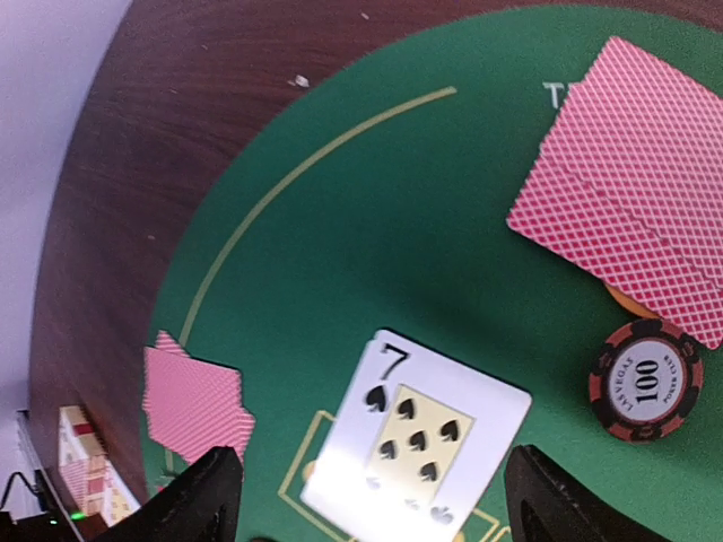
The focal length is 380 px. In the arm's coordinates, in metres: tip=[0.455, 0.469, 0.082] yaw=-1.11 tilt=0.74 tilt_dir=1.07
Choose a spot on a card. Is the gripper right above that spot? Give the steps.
Card: pixel (420, 437)
Going straight down, the gripper lands at: (432, 431)
Offset right in the image ≈ -0.005 m
Offset up in the image ≈ -0.002 m
Image right, in the arm's axes = (cos(yaw), sin(yaw)) = (cos(-1.11), sin(-1.11)) = (0.445, -0.896)
Image up, in the arm's axes = (-sin(yaw), cos(yaw)) = (0.896, 0.445)
Move = offset right * image right + offset up * image up = -0.005 * (0.445, -0.896) + (-0.002) * (0.896, 0.445) = (-0.004, 0.004) m
New position = tip + move = (0.455, 0.469) + (-0.004, 0.004) = (0.451, 0.473) m
Distance to move = sqrt((-0.004)^2 + 0.004^2) = 0.006 m
Lined up (within 0.02 m)? 0.006 < 0.02, so yes
